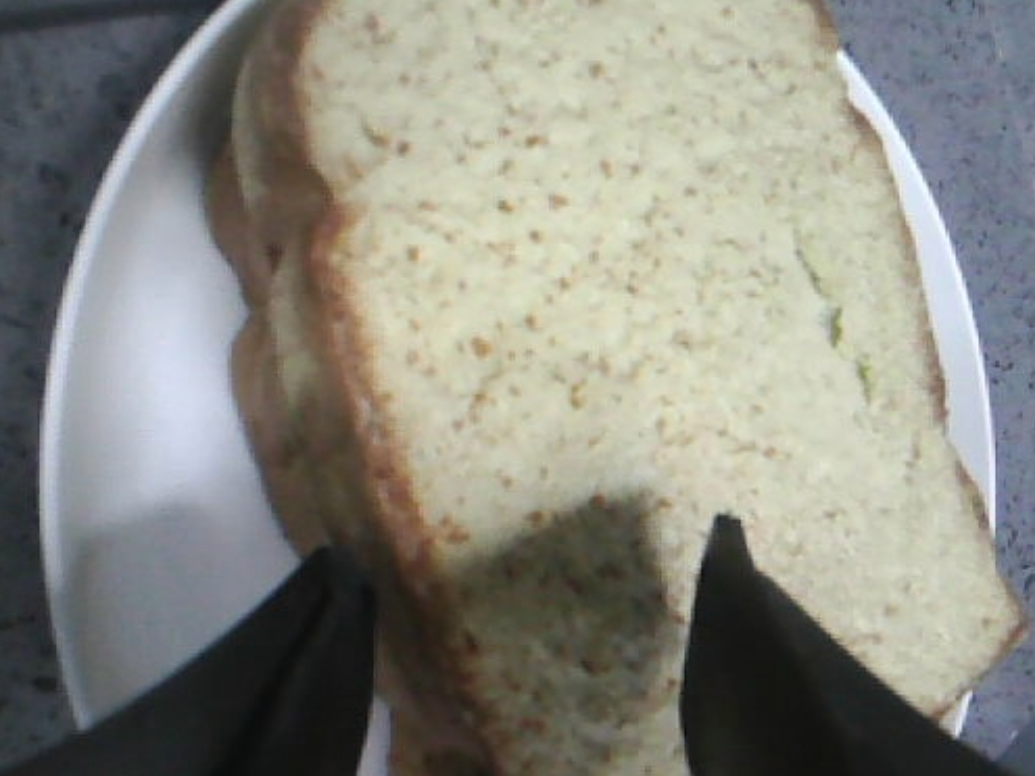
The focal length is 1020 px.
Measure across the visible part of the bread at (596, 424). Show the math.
True span ≈ 10.8 cm
Edges: (280, 517), (925, 328)
Apparent span = √((925 - 280)² + (517 - 328)²) = 672 px
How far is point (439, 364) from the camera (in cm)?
12.1
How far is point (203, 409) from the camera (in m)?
0.14
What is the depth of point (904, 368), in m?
0.17
